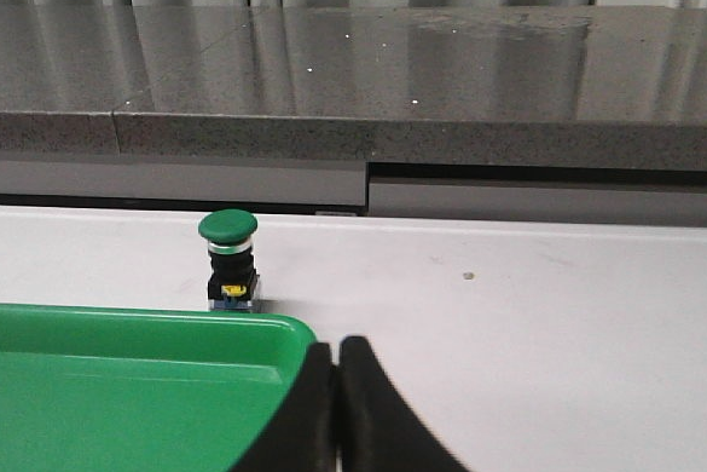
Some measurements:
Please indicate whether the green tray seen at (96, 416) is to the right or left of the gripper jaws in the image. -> left
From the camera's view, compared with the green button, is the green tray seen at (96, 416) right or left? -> left
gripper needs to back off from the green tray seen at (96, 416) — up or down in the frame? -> up
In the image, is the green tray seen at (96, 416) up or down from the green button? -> down
